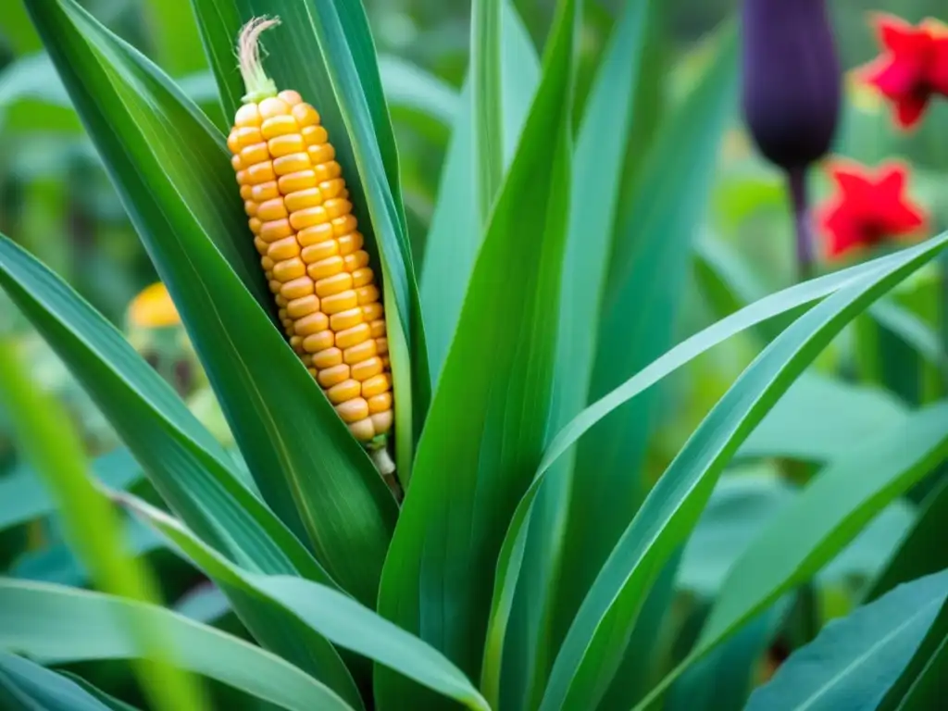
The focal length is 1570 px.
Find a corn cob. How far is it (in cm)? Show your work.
Location: (311, 245)
Endpoints: (243, 30), (383, 473)
Size in pixels = √((383 - 243)² + (473 - 30)²) = 465 px
Actual size ≈ 19.8 cm
Distance = focal length · actual size / size in pixels = 1570 · 19.8 / 465 = 66.9 cm
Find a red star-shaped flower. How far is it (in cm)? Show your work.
Location: (867, 208)
Endpoints: (821, 230), (904, 190)
Size in pixels = √((904 - 821)² + (230 - 190)²) = 92 px
Actual size ≈ 7.0 cm
Distance = focal length · actual size / size in pixels = 1570 · 7.0 / 92 = 119.5 cm
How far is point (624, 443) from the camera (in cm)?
86.8
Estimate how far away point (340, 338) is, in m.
0.68
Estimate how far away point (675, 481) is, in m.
0.68
